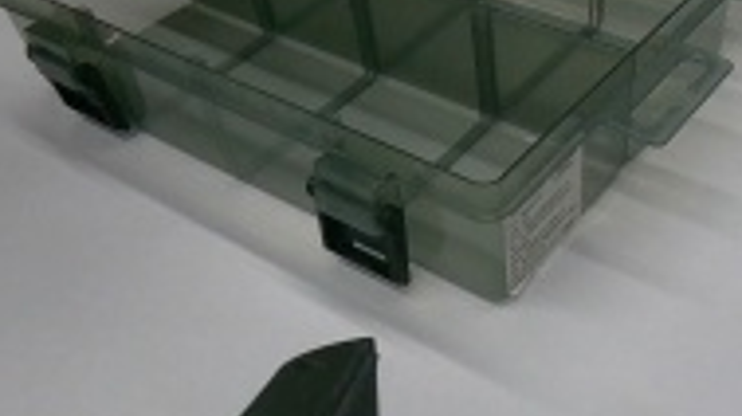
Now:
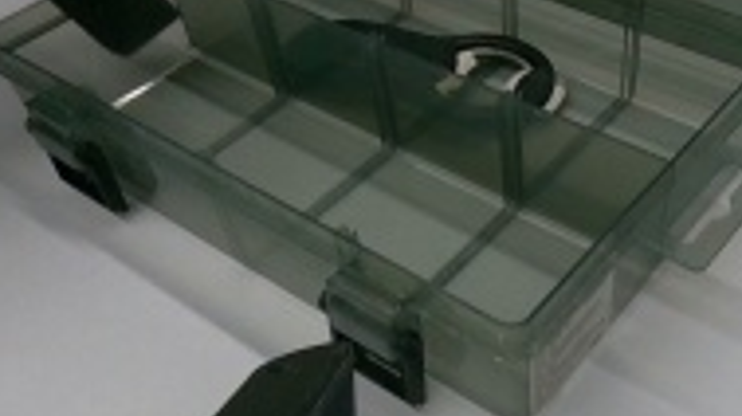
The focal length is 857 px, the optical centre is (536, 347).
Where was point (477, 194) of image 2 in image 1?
[455, 110]
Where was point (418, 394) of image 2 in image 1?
[402, 274]
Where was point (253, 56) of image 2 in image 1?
[241, 0]
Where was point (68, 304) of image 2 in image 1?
[70, 217]
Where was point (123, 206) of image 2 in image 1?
[122, 124]
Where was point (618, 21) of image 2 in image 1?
out of view
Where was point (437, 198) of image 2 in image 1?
[418, 116]
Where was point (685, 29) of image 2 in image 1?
out of view
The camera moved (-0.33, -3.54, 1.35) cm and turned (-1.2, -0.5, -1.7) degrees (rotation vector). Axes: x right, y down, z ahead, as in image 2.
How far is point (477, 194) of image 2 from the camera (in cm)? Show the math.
Match in image 1: (455, 110)
Lens distortion: small
With the camera's turn undone = (455, 110) rotated by (1.2, 0.5, 1.7) degrees = (469, 89)
Disparity in y = 89 − 194 = -105 px
Pixels from centre = 89 − 347 = -258 px
Depth = (focal length × move down − pixels from centre × move ahead) / disparity = (857 × (-3.54) − (-258) × 1.35) / (-105) = (-3033.78 − (-348.3)) / (-105) = -2685.48 / (-105) = 25.6 cm
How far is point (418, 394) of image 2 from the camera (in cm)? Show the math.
Match in image 1: (402, 274)
Lens distortion: small
With the camera's turn undone = (402, 274) rotated by (1.2, 0.5, 1.7) degrees = (412, 252)
Disparity in y = 252 − 394 = -142 px
Pixels from centre = 252 − 347 = -95 px
Depth = (focal length × move down − pixels from centre × move ahead) / disparity = (857 × (-3.54) − (-95) × 1.35) / (-142) = (-3033.78 − (-128.25)) / (-142) = -2905.53 / (-142) = 20.5 cm
